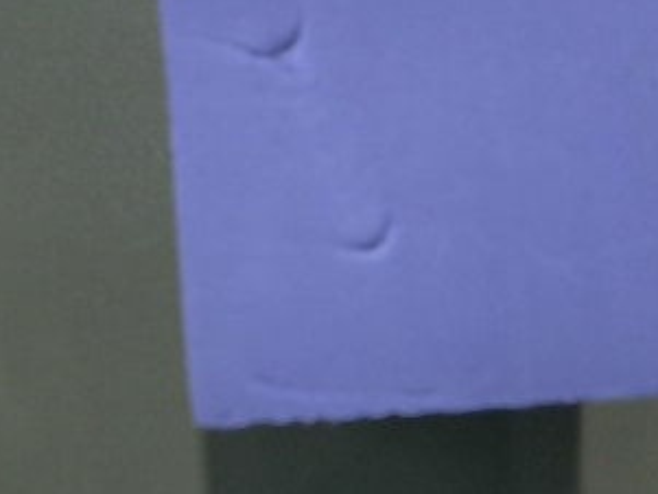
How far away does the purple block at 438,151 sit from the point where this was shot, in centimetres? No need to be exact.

11 centimetres from the camera.

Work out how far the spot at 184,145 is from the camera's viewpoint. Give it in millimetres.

Roughly 114 millimetres.

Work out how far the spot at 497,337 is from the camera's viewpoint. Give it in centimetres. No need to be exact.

Somewhere near 11 centimetres.

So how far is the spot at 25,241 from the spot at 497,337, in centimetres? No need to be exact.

Around 9 centimetres.

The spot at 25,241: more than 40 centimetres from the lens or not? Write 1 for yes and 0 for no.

0

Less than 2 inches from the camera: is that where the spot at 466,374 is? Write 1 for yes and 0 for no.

0

